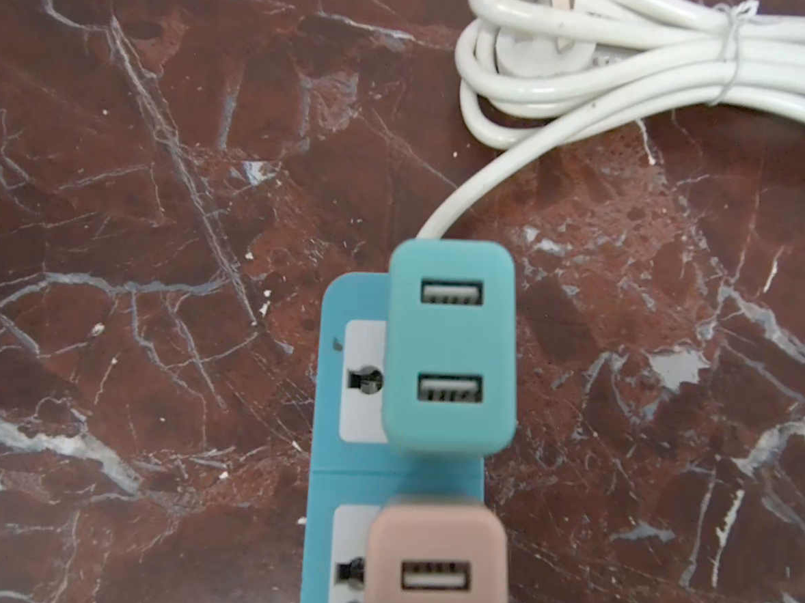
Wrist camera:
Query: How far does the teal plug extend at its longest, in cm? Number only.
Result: 4.0
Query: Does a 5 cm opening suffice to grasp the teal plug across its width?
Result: yes
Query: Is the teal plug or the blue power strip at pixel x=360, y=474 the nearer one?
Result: teal plug
